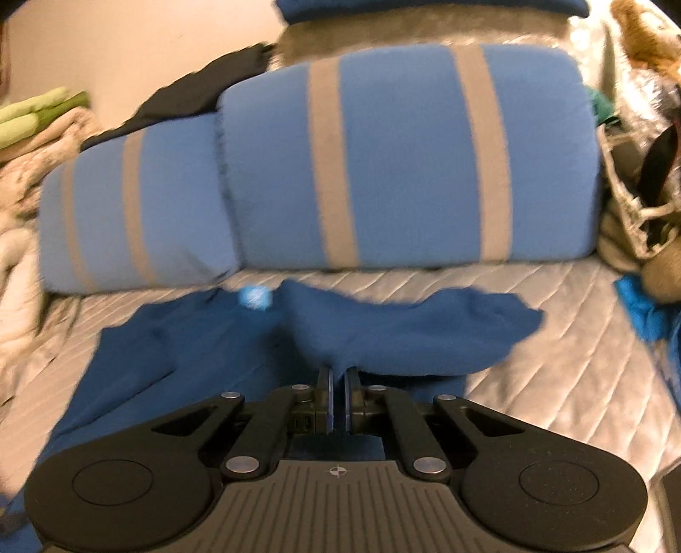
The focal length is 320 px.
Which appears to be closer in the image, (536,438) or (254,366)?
(536,438)

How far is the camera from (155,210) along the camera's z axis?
489 millimetres

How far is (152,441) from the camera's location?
0.059 meters

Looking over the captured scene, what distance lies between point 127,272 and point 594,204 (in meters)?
0.831

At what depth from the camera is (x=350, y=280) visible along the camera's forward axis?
1.557 feet

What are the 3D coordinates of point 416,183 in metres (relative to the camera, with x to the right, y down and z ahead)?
(0.101, -0.151, 0.392)

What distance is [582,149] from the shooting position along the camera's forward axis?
31.1 centimetres

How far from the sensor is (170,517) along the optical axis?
3.8 centimetres

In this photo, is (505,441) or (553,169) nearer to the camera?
(505,441)

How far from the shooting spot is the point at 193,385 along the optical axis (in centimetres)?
32.4

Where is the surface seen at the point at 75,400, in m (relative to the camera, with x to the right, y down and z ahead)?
(-0.389, 0.149, 0.333)

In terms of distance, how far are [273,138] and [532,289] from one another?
41.3 cm

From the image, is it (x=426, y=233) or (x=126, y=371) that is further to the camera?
(x=426, y=233)

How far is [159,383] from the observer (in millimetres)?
339

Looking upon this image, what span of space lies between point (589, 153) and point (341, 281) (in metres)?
0.423

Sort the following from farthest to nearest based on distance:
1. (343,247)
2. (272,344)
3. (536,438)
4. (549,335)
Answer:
(343,247)
(272,344)
(549,335)
(536,438)

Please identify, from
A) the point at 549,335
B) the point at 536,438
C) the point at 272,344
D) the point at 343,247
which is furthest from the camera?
the point at 343,247

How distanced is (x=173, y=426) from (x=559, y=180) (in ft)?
1.555

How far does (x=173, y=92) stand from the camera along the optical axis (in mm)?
471

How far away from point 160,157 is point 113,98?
2.007 ft

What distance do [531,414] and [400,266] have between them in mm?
278

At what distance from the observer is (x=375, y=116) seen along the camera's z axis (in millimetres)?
372

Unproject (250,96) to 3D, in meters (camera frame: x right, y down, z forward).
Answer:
(-0.138, -0.312, 0.410)
